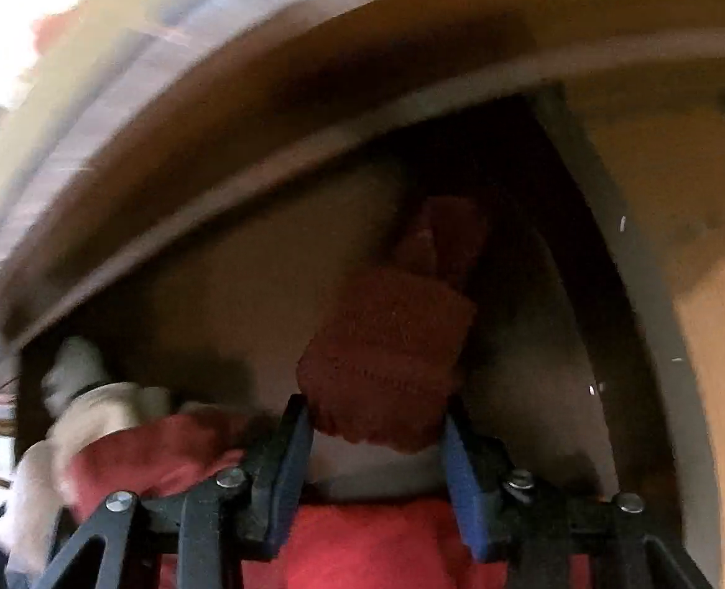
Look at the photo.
Input: Need the farther of the spot at pixel 495,460 and the spot at pixel 209,304 from the camera. Reply in plain English.
Output: Depth comparison of the spot at pixel 495,460 and the spot at pixel 209,304: the farther is the spot at pixel 209,304.
Input: From where this photo was taken, how far away is the spot at pixel 313,309? Reply in plain English.
Output: The image puts the spot at pixel 313,309 at a depth of 16.0 cm.
Input: Say the depth of the spot at pixel 470,476. Reply in plain English.
Output: The camera is separated from the spot at pixel 470,476 by 7.9 cm.
Input: Estimate, in the real 3D scene, the distance from the spot at pixel 495,460 to the spot at pixel 508,337. Reply in plain English.
Output: Taking depth into account, the spot at pixel 495,460 and the spot at pixel 508,337 are 5.2 cm apart.
Input: which is nearer, the spot at pixel 508,337 or the spot at pixel 279,509
Reply in plain English.
Output: Of the spot at pixel 508,337 and the spot at pixel 279,509, the shallower in depth is the spot at pixel 279,509.
